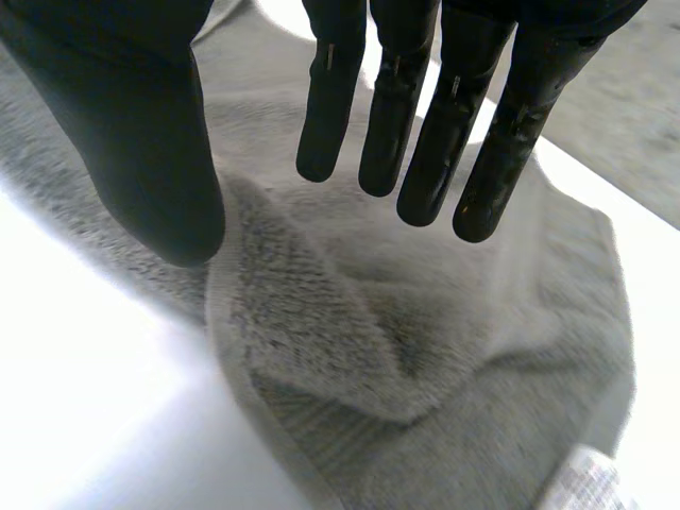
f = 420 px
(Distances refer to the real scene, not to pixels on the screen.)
direct distance point 658,27–point 634,142 - 126 mm.
point 576,196 depth estimate - 479 mm.
spatial distance point 563,174 to point 609,133 - 91 mm.
distance from camera to point 563,174 - 505 mm.
depth reading for point 658,34 - 469 mm.
depth at point 609,133 - 524 mm.
point 576,196 to point 658,34 straight line - 201 mm.
